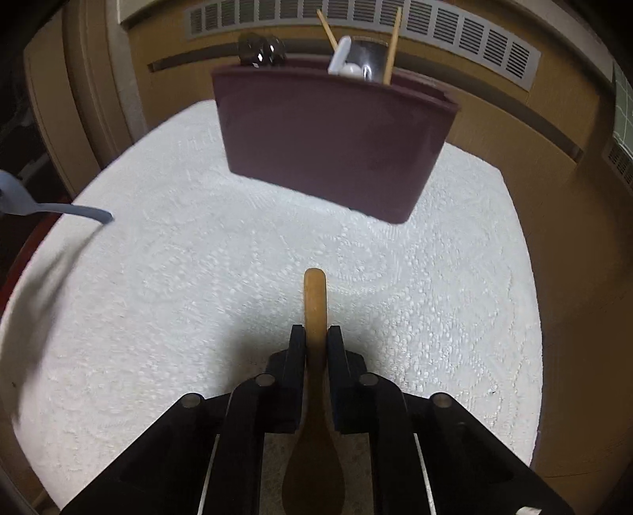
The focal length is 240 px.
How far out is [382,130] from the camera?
13.0 cm

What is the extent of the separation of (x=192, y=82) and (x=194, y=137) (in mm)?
234

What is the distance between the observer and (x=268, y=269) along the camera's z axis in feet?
0.514

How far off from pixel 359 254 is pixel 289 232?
53 mm

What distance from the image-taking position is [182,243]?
16.5 cm

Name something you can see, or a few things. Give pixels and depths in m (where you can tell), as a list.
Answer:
- maroon utensil holder (328,138): 0.150 m
- wooden spoon (314,301): 0.133 m
- white spoon (342,61): 0.146 m
- blue spoon (47,206)

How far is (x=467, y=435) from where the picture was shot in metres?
0.048

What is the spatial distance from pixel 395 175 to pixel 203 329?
0.520ft

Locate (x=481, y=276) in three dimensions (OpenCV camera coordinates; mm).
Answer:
(134, 6, 163)

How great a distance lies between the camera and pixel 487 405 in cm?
10.8

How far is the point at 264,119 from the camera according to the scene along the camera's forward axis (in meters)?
0.153

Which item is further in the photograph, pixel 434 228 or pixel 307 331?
pixel 434 228

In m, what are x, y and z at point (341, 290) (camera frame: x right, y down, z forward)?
(0.016, 0.014, 0.151)

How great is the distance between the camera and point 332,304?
0.146 meters

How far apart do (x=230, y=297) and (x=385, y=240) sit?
11.8cm

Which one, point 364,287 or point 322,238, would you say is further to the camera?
point 322,238

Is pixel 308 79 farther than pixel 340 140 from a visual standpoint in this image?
No

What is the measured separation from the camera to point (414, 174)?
147 millimetres
